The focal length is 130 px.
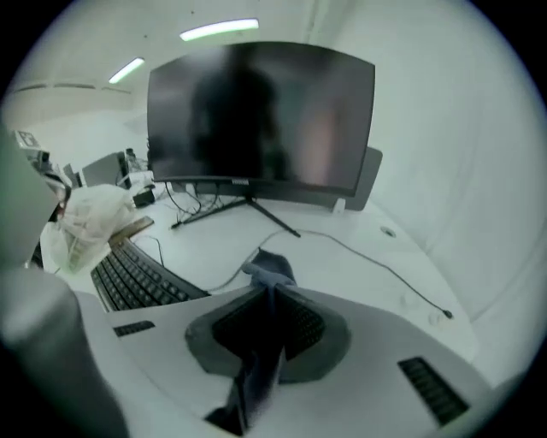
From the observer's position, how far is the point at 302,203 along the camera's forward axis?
0.466m

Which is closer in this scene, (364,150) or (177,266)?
(177,266)

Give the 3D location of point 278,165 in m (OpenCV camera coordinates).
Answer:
(0.009, -0.129, 0.286)

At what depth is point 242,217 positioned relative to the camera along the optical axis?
0.371 meters

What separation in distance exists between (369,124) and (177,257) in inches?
20.12

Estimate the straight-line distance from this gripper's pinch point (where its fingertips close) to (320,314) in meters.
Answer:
0.058

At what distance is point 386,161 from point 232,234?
30.84 inches

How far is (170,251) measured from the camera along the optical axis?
9.30 inches

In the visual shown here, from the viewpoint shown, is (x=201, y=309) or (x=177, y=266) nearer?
(x=201, y=309)

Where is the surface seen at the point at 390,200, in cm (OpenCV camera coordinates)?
(53.9, -9.4, 48.1)

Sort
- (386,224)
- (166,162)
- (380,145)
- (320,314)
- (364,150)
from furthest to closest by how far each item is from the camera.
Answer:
(380,145), (386,224), (166,162), (364,150), (320,314)

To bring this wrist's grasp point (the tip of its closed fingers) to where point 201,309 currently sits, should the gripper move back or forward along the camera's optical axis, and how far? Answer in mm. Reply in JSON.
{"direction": "back", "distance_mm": 45}

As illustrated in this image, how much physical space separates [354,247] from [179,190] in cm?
65.4

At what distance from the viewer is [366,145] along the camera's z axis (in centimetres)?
23.7

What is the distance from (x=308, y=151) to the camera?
0.262m

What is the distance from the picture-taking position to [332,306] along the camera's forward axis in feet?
0.217

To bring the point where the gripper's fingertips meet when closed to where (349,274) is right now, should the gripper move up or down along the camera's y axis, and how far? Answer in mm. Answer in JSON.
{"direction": "down", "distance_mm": 56}

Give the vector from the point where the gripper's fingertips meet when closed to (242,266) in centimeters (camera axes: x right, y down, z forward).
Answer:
(-5.4, 3.4, 12.7)

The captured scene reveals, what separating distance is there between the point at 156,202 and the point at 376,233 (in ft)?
2.693

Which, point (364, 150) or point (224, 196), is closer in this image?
point (364, 150)

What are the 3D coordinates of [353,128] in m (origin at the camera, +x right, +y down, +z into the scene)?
(0.172, -0.201, 0.221)

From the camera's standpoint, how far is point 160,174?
0.309m

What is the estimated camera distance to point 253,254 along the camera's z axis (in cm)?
26.2

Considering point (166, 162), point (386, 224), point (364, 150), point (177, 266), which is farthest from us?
point (386, 224)

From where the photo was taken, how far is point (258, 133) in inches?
9.88

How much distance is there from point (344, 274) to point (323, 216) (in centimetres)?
21.7

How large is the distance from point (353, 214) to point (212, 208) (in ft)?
1.657
